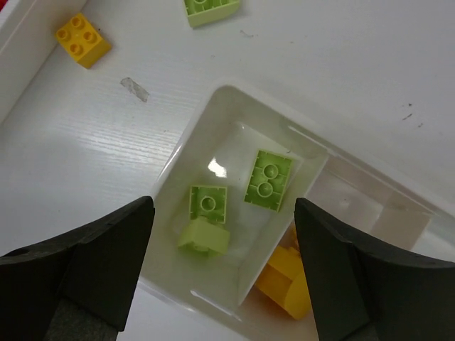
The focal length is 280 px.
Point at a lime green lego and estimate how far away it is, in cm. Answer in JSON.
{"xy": [271, 173], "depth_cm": 23.8}
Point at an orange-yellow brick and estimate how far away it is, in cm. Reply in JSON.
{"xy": [78, 37], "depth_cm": 24.2}
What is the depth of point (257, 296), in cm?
22.7
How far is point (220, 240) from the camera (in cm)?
23.2
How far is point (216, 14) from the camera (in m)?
0.246
